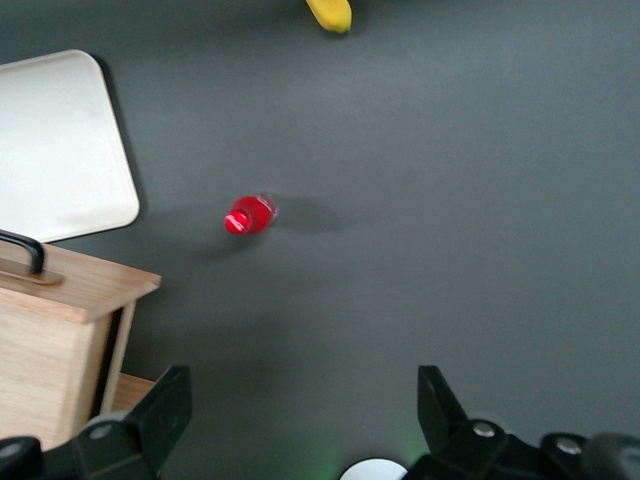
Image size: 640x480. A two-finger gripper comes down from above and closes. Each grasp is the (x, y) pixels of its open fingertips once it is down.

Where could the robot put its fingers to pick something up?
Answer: [[235, 198], [257, 235]]

